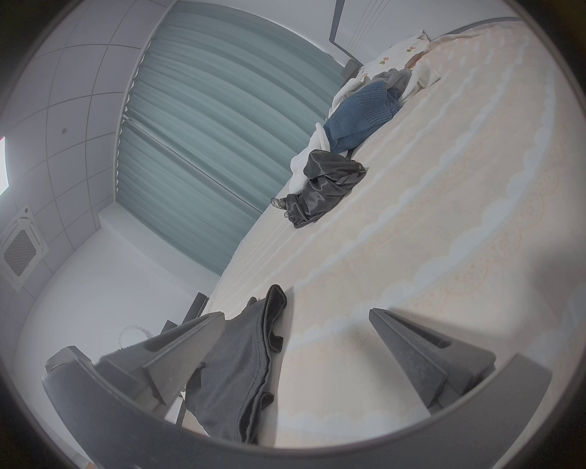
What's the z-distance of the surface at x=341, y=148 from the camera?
32.3 cm
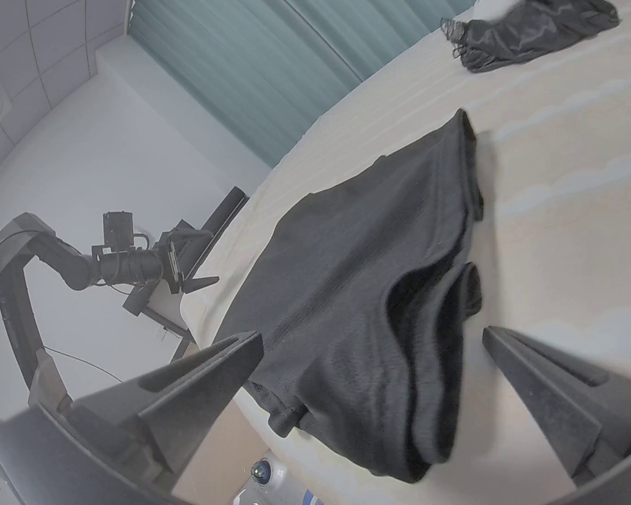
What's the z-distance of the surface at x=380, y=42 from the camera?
113.4 cm
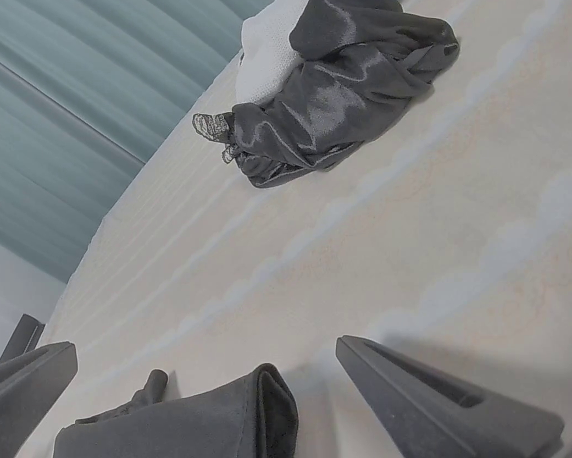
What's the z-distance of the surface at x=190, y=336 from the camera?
20.6 cm
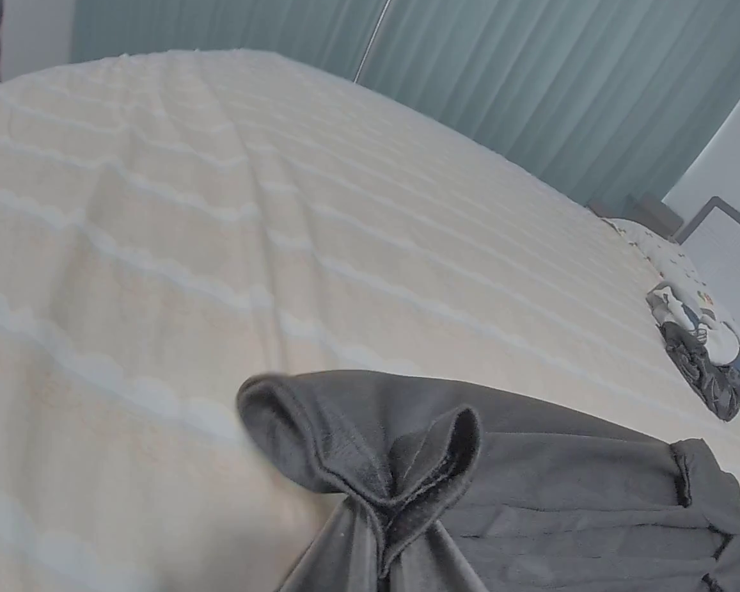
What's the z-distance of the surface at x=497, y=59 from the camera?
122.2 cm
